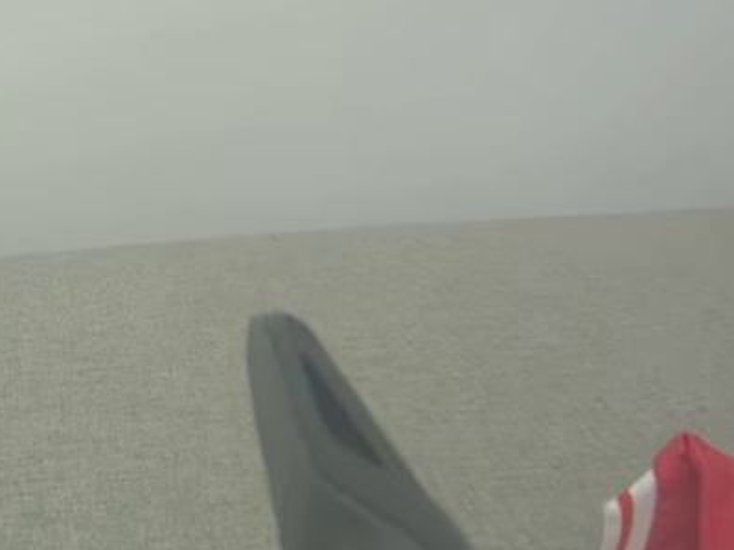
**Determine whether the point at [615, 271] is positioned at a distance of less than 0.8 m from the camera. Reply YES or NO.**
YES.

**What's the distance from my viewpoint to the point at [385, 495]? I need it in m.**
0.081 m.

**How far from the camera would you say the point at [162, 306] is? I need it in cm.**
42.8 cm.

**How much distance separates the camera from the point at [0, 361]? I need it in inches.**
14.6 in.

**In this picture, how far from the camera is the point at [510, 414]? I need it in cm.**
36.8 cm.

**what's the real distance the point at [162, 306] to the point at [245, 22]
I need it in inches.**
10.8 in.

